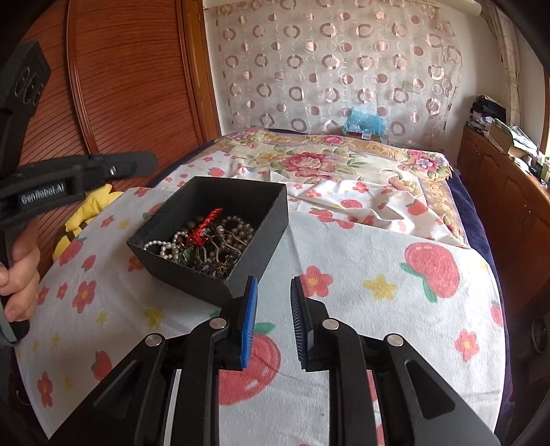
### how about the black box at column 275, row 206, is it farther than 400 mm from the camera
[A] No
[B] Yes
A

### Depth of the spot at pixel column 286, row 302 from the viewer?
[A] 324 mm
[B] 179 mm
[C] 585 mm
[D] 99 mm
B

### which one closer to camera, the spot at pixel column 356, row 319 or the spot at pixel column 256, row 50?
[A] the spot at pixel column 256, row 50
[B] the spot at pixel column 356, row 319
B

